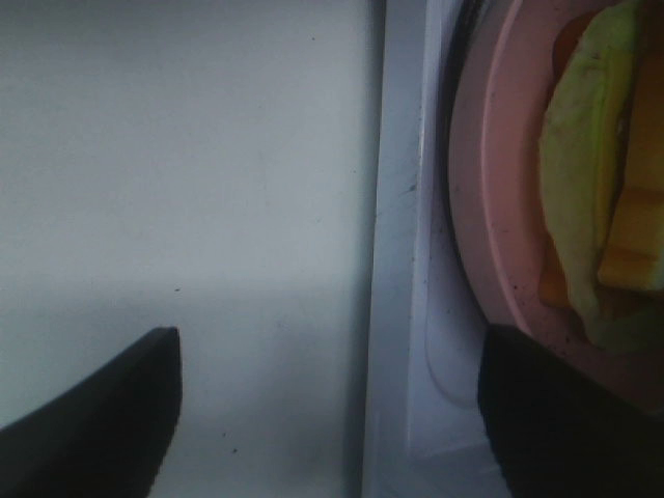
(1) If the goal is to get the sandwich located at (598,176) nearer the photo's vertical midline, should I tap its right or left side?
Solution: right
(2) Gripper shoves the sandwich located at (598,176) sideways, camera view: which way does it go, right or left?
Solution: right
